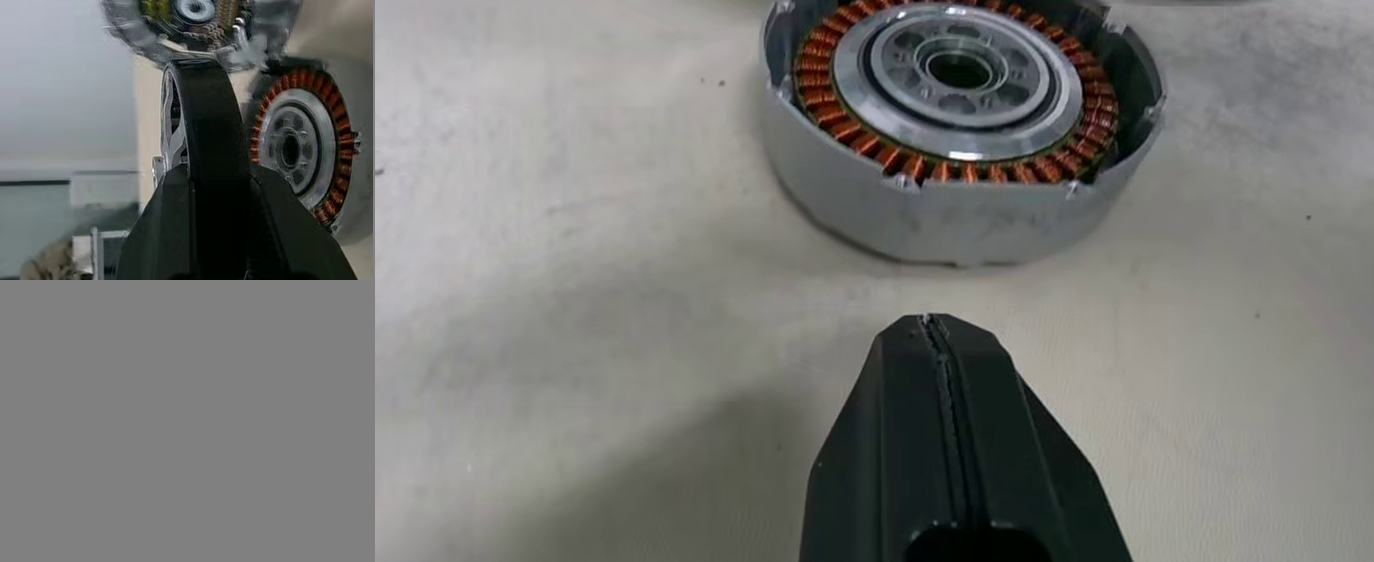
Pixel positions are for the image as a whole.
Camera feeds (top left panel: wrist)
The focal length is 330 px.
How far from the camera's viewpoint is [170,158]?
121 mm

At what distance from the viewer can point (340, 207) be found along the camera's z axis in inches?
5.29

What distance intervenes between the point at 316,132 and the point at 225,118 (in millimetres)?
80

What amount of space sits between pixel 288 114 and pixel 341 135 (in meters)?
0.036

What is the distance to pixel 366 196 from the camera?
0.133 meters

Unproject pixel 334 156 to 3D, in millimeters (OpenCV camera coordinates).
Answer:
(61, 7, 137)

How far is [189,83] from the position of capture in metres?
0.090

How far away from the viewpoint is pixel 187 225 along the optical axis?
0.065 metres

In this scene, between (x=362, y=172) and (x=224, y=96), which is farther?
(x=362, y=172)

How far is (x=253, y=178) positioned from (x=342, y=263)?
2.5 centimetres

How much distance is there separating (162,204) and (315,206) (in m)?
0.100

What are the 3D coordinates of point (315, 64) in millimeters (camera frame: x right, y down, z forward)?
(58, -34, 150)

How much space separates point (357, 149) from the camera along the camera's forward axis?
0.422 ft

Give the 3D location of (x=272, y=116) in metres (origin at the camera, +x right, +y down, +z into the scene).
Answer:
(0.046, -0.012, 0.177)

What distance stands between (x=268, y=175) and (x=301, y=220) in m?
0.016

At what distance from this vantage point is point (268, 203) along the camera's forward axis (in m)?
0.070

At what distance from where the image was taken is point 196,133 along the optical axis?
0.266 ft

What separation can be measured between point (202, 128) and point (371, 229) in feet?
0.349

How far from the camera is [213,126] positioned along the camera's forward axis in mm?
82
